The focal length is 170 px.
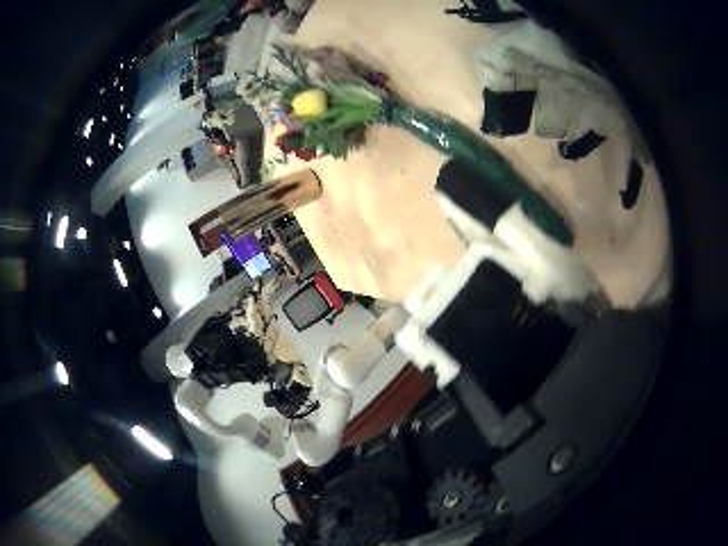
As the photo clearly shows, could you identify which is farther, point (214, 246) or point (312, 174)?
point (214, 246)

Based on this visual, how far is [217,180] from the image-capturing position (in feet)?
9.72

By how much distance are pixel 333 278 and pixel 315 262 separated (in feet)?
6.05

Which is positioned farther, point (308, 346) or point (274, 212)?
point (308, 346)

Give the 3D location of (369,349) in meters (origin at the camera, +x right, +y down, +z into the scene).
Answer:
(0.029, 0.219, 0.445)

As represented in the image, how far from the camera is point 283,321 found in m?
2.23

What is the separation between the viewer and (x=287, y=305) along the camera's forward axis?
1964mm

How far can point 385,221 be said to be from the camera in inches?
14.30

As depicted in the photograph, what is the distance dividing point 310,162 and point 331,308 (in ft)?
6.02

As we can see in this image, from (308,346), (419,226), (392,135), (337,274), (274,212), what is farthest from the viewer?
(308,346)

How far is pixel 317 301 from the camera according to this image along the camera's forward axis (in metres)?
2.06

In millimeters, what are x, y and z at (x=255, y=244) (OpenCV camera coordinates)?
(-1232, -290, 1874)

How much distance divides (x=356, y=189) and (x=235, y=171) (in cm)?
395.9

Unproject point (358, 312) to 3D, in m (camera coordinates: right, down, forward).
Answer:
(-0.009, 0.666, 2.569)

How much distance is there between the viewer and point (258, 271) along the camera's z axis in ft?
6.38

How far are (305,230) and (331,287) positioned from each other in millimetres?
1213

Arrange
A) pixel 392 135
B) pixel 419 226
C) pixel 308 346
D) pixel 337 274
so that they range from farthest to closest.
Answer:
pixel 308 346 > pixel 337 274 > pixel 419 226 > pixel 392 135

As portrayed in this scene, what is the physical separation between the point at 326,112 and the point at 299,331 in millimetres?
2119

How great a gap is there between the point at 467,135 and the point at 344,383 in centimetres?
55.1

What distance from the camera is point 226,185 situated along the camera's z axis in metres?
3.11

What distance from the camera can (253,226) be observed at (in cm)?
38.9

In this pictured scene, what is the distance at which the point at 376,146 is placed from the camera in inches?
10.51

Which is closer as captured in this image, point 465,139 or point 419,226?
point 465,139
